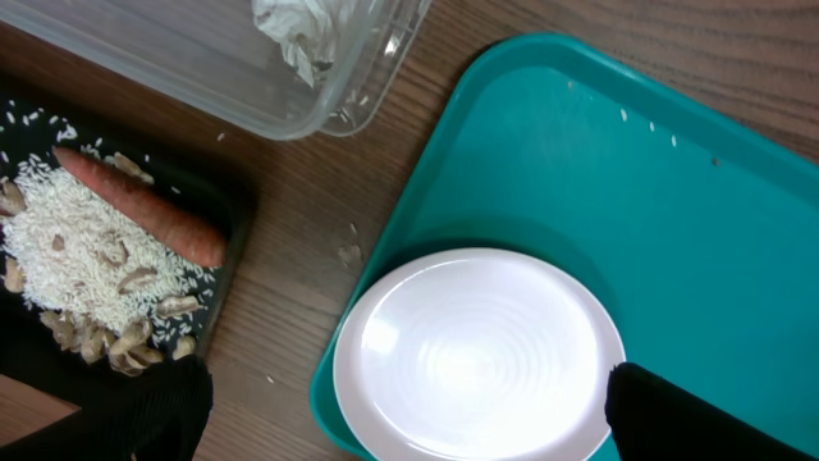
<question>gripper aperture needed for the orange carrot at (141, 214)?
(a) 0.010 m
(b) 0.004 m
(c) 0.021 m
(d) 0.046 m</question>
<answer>(c)</answer>
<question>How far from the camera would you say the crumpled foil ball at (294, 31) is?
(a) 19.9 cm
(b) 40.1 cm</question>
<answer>(a)</answer>
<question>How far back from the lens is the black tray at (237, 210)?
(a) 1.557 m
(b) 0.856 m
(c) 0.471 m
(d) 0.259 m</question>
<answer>(d)</answer>
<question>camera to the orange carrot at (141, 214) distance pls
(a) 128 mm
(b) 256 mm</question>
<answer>(b)</answer>
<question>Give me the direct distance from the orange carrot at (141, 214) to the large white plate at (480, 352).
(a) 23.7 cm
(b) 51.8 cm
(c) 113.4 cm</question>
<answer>(a)</answer>
